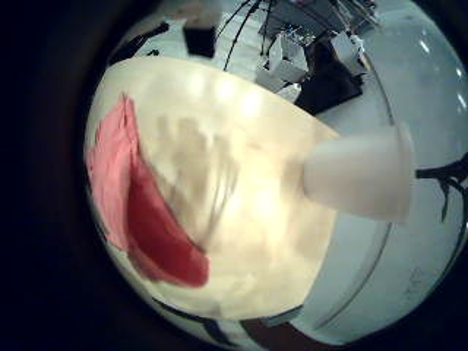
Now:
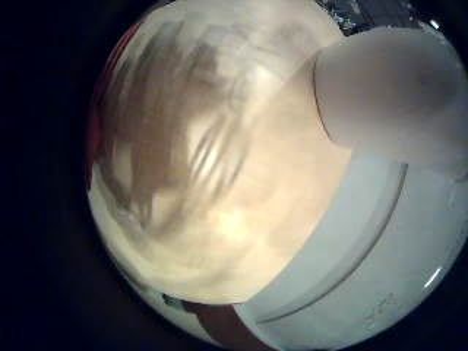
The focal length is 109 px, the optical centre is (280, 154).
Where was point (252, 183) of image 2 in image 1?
[293, 239]
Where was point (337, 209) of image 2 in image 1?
[351, 216]
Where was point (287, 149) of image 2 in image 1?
[302, 222]
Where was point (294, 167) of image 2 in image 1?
[307, 226]
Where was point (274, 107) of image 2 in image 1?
[293, 214]
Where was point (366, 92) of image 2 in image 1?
[327, 204]
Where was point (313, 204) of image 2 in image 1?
[322, 233]
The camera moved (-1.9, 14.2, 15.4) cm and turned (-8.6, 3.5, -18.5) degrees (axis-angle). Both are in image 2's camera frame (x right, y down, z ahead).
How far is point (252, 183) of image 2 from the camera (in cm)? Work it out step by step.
Same point in image 1: (293, 239)
Lens distortion: too large to triangulate
Estimated depth ≈ 9.8 cm
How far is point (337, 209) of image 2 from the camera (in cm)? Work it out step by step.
Same point in image 1: (351, 216)
Lens distortion: too large to triangulate
Estimated depth ≈ 54.3 cm
